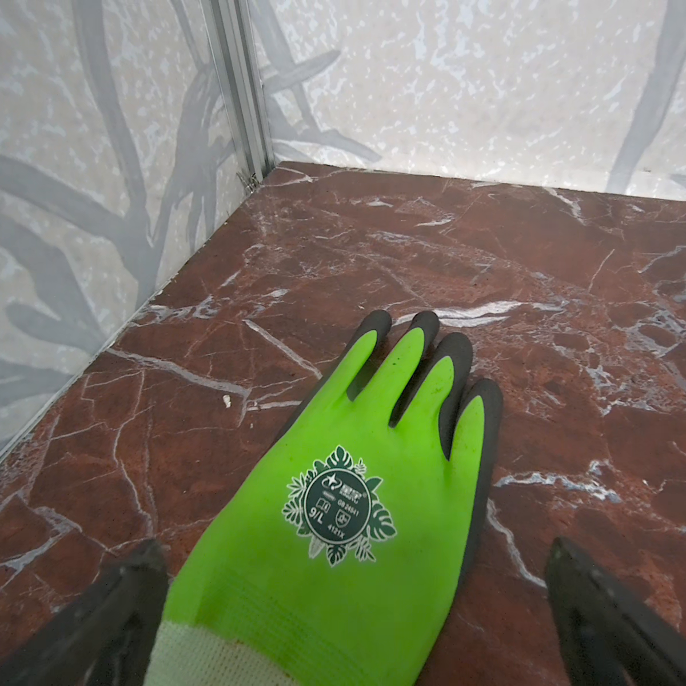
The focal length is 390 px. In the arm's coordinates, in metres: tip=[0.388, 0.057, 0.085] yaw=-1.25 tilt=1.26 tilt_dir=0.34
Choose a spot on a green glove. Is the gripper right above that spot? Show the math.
Green glove: pixel (320, 575)
Spot straight below the gripper: (360, 628)
Offset right in the picture ≈ -0.015 m
Offset up in the picture ≈ 0.015 m
Picture right, in the arm's axes = (cos(yaw), sin(yaw)) = (cos(-1.25), sin(-1.25)) = (0.315, -0.949)
Picture up, in the arm's axes = (-sin(yaw), cos(yaw)) = (0.949, 0.315)
Move = offset right × picture right + offset up × picture up = -0.015 × (0.315, -0.949) + 0.015 × (0.949, 0.315) = (0.010, 0.019) m
Goal = tip + move = (0.388, 0.057) + (0.010, 0.019) = (0.398, 0.076) m
Distance to move = √(0.010² + 0.019²) = 0.021 m
Lined up (within 0.02 m)? 0.021 ≥ 0.02, so no
